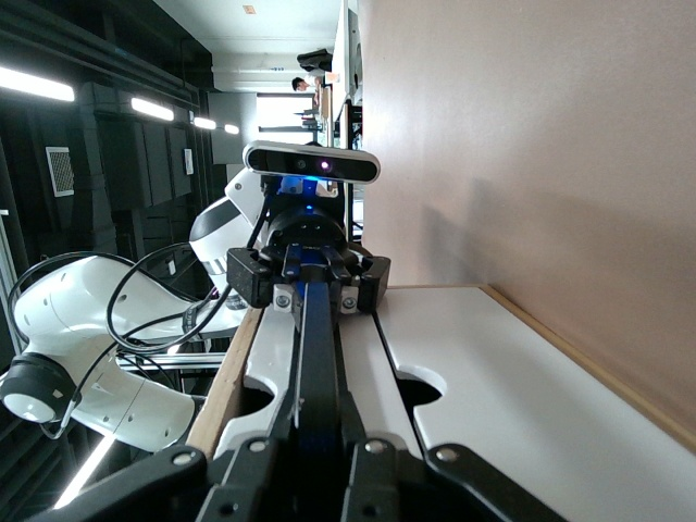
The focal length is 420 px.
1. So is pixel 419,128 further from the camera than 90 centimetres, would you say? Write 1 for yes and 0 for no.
0
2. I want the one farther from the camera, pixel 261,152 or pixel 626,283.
Pixel 261,152
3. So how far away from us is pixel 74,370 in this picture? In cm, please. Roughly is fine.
62 centimetres
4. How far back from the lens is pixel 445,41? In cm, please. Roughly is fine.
48 centimetres
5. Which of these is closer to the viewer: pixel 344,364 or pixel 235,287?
Pixel 344,364
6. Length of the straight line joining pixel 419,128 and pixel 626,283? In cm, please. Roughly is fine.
46 centimetres
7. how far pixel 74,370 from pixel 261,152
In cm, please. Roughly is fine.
50 centimetres
